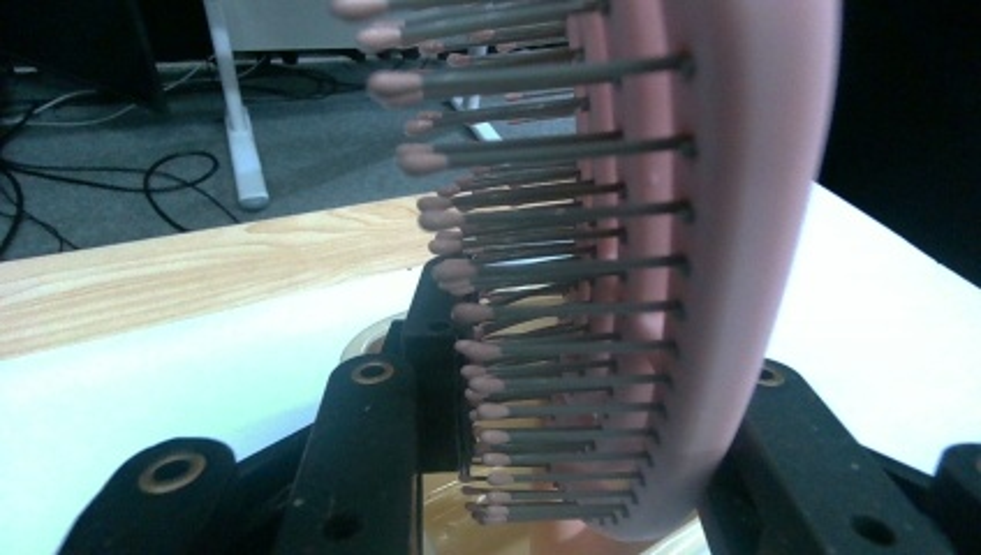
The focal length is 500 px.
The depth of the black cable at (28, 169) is 1267mm.
